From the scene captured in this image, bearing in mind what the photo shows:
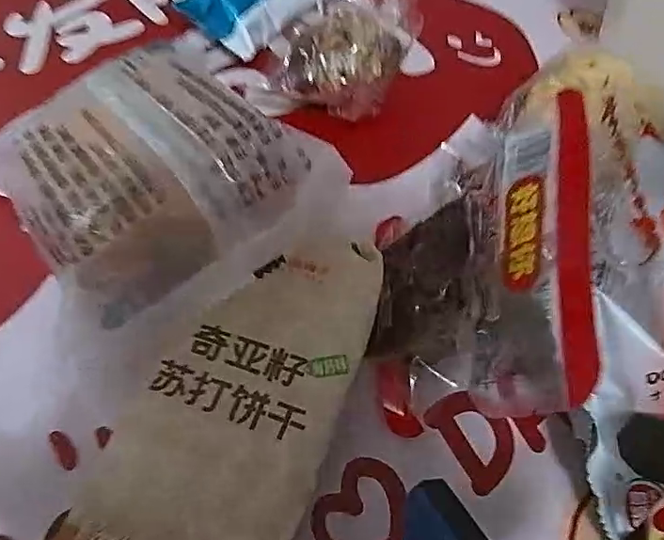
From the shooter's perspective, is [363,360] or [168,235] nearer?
[168,235]

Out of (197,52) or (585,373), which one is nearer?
(585,373)

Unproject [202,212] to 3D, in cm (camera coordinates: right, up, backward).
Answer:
(-3.5, 1.6, -15.5)

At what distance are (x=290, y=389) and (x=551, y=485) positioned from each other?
8.9cm

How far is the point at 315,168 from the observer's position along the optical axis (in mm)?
179

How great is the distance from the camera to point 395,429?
169 mm

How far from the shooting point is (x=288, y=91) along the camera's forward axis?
0.750 ft

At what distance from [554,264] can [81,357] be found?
14.1cm

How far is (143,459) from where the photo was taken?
144 mm

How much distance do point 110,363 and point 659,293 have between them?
16.5 cm

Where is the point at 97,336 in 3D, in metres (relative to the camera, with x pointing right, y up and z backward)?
(-0.066, -0.018, -0.153)

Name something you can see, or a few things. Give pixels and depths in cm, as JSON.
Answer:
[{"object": "beige cracker packet", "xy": [239, 422], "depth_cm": 15.2}]

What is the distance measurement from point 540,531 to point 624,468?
0.107 feet

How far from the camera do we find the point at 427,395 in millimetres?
176

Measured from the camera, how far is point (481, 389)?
0.140 m

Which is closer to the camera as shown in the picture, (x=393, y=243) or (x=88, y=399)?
(x=88, y=399)

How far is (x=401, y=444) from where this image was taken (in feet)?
0.548

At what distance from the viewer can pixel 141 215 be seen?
150 mm
